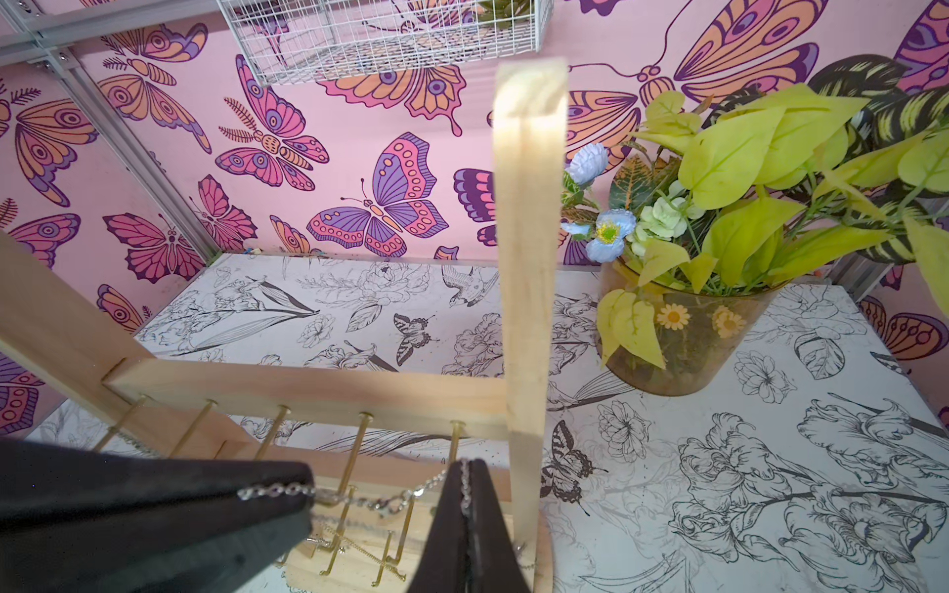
Input: In the direction the gripper is pointing, how far off is the light-wood stand at x=163, y=400, in cm? Round it.
Output: 6 cm
Input: Do I correct left or right to get aligned with the light-wood stand at x=163, y=400?
Output: Left
